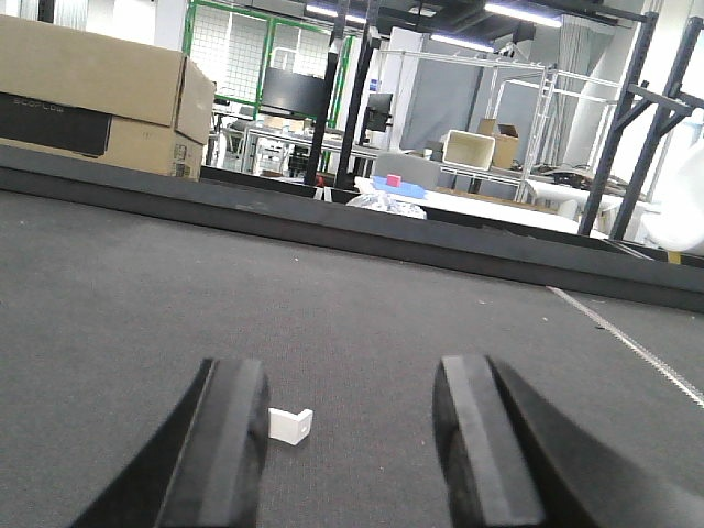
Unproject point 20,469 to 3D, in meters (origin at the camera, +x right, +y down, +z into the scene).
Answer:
(-0.205, 0.138, 0.340)

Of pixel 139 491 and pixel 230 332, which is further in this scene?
pixel 230 332

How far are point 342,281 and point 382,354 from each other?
24.3 cm

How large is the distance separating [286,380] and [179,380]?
3.71 inches

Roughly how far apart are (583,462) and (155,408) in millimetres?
406

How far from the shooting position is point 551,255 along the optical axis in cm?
100.0

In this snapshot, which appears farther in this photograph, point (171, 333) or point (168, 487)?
point (171, 333)

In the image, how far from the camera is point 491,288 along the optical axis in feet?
3.02

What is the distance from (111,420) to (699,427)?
1.833 feet

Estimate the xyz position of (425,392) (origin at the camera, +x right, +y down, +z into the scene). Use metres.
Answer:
(0.072, 0.142, 0.530)

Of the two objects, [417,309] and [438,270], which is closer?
[417,309]

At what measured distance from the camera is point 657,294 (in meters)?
1.02

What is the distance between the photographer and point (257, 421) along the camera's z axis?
0.10 meters

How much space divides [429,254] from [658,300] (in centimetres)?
43.7

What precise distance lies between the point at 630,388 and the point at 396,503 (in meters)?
0.39

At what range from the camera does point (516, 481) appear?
7.9 cm

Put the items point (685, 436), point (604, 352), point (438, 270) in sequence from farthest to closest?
point (438, 270) > point (604, 352) > point (685, 436)

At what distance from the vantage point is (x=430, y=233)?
38.97 inches

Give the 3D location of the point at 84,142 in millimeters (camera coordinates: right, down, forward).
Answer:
(-481, -187, 989)

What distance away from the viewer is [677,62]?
1876 mm

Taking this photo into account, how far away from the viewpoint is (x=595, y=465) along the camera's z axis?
3.01 inches

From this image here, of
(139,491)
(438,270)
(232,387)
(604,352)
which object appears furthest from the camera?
(438,270)

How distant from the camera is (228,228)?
3.244 feet
